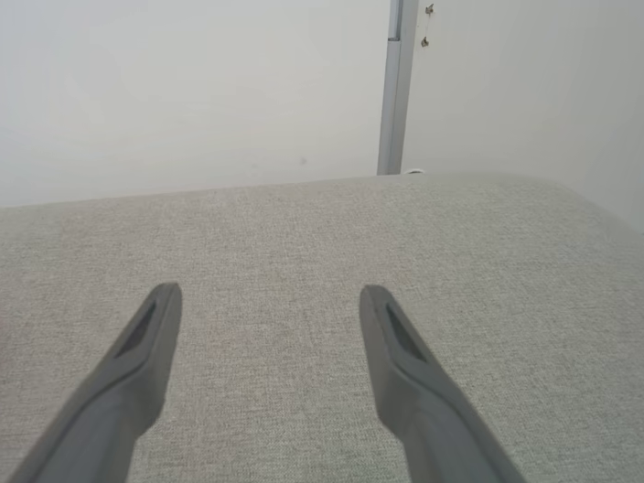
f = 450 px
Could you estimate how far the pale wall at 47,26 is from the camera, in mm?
425 millimetres.
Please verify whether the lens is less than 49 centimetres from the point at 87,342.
Yep.
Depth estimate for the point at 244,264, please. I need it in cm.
29.2 centimetres.
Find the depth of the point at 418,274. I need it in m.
0.290 metres.
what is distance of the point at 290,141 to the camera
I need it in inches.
22.0 inches.
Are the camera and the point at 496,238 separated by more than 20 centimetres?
Yep.
